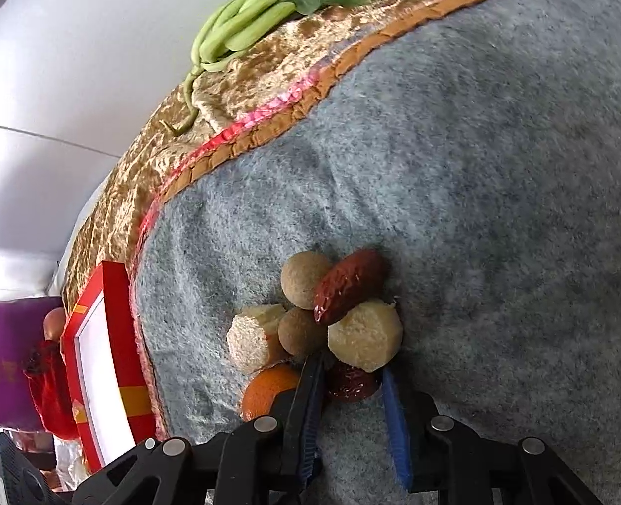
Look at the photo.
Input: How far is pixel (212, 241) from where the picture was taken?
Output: roughly 16.2 centimetres
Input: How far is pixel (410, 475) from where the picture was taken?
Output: roughly 5.7 centimetres
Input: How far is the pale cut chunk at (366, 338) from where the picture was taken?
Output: roughly 9.9 centimetres
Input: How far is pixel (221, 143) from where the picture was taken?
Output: roughly 16.4 centimetres
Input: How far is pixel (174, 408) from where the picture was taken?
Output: roughly 18.7 centimetres
